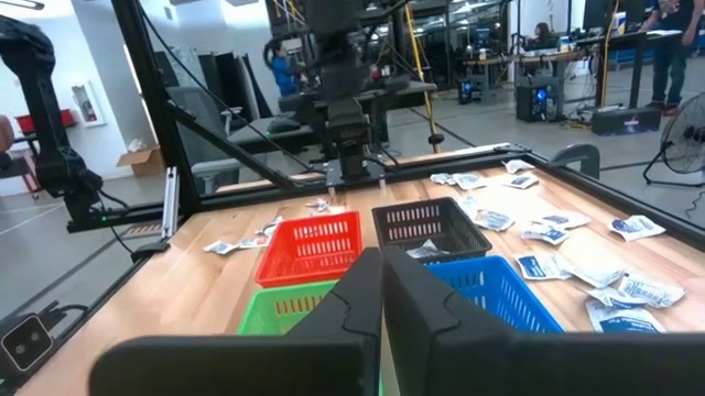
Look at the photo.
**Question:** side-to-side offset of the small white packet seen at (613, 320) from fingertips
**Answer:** Right: 21.9 cm

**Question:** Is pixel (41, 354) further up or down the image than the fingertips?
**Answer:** Down

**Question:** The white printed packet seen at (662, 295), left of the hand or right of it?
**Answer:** Right

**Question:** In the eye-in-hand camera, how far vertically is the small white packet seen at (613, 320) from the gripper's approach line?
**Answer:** Down: 15.3 cm

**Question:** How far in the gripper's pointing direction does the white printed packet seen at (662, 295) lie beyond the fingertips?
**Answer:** 18.4 cm

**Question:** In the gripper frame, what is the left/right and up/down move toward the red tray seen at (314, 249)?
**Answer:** Left: 6.3 cm, then down: 18.6 cm

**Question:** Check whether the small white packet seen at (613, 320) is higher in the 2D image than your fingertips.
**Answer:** No

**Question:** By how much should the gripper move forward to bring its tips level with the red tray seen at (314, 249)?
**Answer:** 35.0 cm

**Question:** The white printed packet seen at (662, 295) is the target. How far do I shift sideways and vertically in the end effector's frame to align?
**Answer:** Right: 28.1 cm, then down: 14.5 cm

